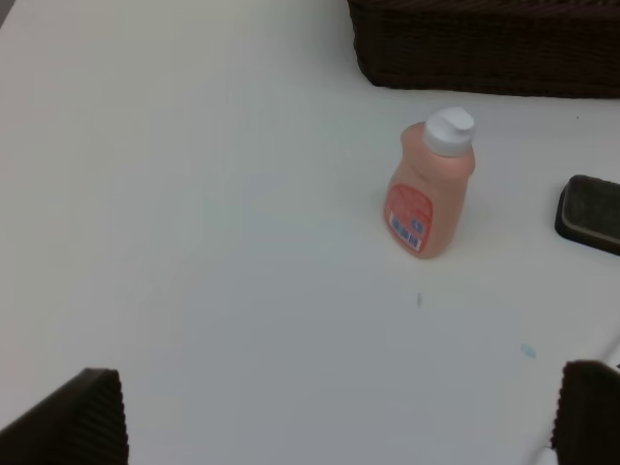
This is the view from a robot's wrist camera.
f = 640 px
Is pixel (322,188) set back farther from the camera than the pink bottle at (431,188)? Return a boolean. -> True
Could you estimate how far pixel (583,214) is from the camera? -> Close to 43.3cm.
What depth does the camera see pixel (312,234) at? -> 43.2cm, roughly.
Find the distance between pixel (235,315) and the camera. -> Approximately 39.3cm.
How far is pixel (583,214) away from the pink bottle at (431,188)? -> I'd say 13.7cm.
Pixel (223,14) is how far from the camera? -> 55.6cm, roughly.
